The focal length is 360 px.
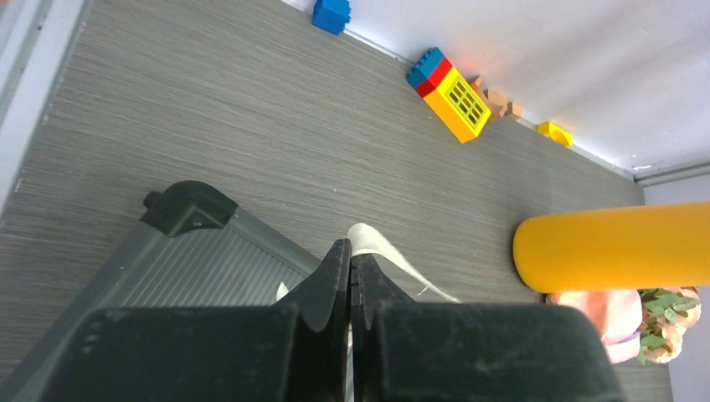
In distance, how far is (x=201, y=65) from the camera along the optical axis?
390mm

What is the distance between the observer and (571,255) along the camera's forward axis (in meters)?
0.496

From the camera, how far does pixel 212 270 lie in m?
0.259

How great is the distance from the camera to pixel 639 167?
85.8 cm

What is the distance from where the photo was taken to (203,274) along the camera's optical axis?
0.837ft

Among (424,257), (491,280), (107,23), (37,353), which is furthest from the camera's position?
(491,280)

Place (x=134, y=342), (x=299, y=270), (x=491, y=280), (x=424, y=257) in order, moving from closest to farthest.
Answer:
(x=134, y=342)
(x=299, y=270)
(x=424, y=257)
(x=491, y=280)

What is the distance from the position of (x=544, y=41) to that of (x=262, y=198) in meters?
0.454

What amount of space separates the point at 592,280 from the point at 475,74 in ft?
1.168

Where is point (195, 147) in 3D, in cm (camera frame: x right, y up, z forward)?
(-16.3, 5.5, 36.8)

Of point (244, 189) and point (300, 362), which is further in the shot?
point (244, 189)

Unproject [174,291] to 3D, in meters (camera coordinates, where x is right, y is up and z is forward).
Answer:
(-0.123, -0.061, 0.244)

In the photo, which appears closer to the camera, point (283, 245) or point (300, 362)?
point (300, 362)

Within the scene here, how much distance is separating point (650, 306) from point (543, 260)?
259 millimetres

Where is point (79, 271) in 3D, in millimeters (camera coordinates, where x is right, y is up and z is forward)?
(-232, -59, 301)

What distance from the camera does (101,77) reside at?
0.339 meters

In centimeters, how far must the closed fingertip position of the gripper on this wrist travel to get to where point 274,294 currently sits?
15.0

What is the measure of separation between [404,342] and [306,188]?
15.55 inches

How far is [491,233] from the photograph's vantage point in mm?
566

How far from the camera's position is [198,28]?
1.304ft

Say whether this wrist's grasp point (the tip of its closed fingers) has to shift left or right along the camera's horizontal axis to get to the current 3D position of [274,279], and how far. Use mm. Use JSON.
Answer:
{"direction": "left", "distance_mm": 59}

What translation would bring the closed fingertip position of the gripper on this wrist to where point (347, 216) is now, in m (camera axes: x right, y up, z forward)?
(-0.005, 0.000, 0.292)

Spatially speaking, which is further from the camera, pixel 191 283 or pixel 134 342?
pixel 191 283

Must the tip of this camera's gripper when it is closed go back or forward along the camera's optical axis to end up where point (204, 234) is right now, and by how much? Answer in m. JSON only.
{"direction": "forward", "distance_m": 0.113}

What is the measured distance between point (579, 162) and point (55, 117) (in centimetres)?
85.5

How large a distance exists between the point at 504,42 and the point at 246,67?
1.209 ft

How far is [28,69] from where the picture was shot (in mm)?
321
